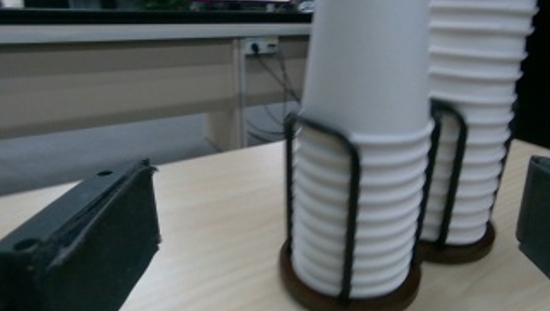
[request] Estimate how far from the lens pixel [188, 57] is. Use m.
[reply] about 1.617 m
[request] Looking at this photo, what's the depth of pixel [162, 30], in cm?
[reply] about 146.1 cm
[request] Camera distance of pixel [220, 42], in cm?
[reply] about 165.8 cm
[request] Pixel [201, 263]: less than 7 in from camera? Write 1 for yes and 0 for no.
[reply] 0
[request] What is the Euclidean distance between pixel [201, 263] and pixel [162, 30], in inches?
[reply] about 53.1 in
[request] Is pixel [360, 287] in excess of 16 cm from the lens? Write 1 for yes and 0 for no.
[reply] 1
